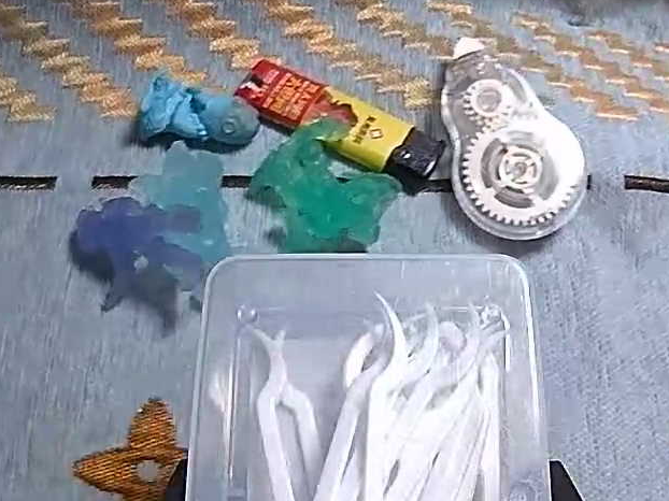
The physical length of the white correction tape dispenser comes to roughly 0.067 m.
